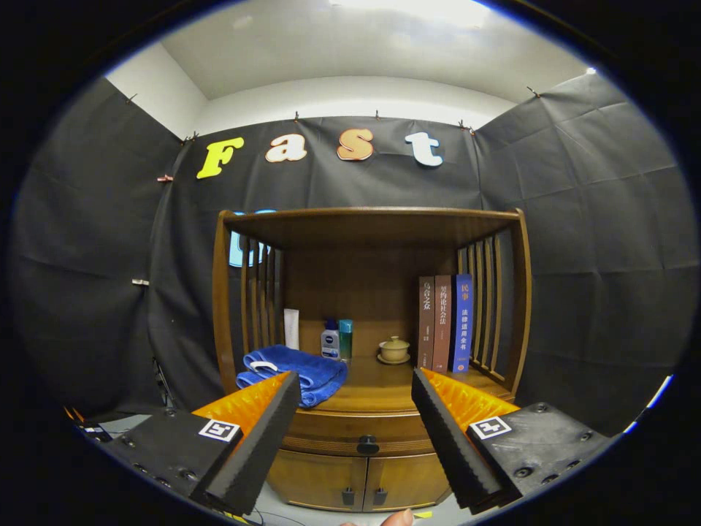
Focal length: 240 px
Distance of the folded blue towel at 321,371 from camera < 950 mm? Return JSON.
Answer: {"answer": true}
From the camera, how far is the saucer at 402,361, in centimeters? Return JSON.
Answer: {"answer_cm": 56.9}
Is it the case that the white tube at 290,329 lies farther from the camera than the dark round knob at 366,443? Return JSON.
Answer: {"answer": true}
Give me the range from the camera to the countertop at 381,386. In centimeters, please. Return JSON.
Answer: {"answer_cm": 43.9}
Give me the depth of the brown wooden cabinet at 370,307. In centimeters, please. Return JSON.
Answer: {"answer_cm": 69.0}
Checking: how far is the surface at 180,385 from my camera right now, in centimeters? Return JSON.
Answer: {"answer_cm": 94.7}
